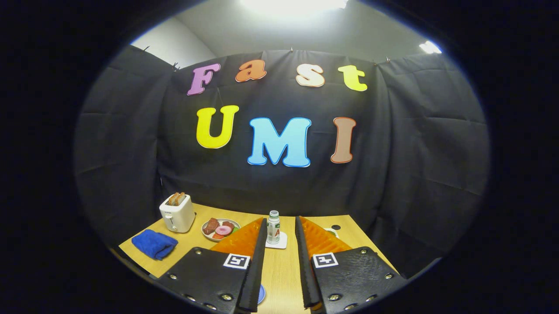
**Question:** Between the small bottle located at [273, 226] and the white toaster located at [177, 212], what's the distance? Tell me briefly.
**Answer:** Estimated: 441 millimeters.

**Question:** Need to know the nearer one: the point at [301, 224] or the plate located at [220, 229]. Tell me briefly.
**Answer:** Should be the point at [301, 224].

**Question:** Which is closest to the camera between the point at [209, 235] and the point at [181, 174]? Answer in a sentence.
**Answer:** That's the point at [209, 235].

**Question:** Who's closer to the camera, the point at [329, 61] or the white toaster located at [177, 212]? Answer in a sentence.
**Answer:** It's the white toaster located at [177, 212].

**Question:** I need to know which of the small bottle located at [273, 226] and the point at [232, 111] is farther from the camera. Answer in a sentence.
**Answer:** The point at [232, 111] is more distant.

